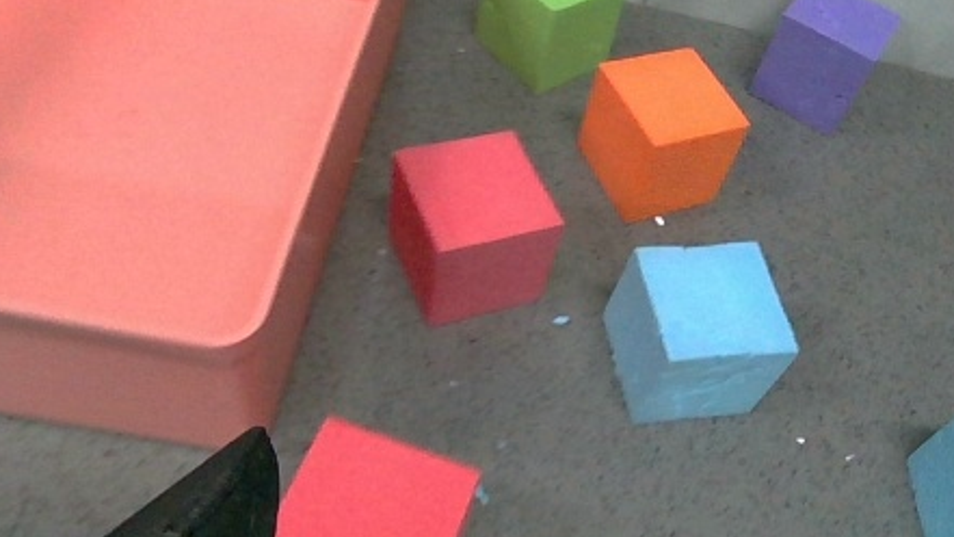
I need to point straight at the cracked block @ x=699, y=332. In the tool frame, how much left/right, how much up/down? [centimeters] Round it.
5 to the right; 12 down
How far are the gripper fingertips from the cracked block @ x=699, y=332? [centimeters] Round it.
27
